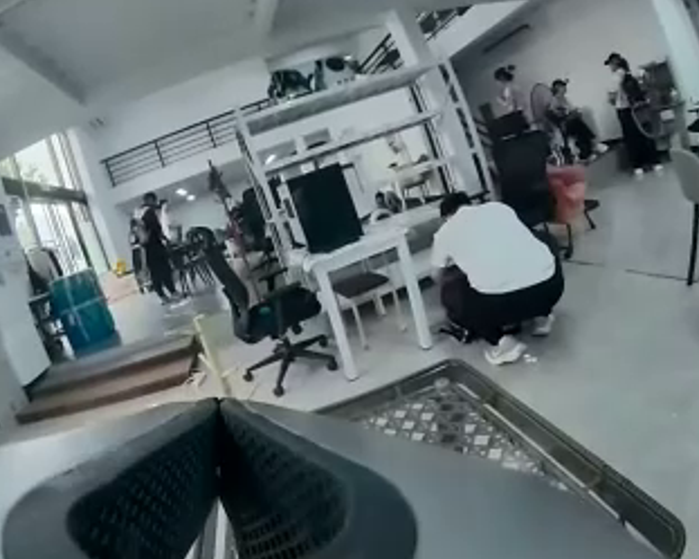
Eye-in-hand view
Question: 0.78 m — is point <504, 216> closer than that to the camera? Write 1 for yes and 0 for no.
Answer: 0

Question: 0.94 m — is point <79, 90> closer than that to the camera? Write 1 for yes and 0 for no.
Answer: 0

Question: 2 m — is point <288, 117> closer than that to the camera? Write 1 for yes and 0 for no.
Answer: 0

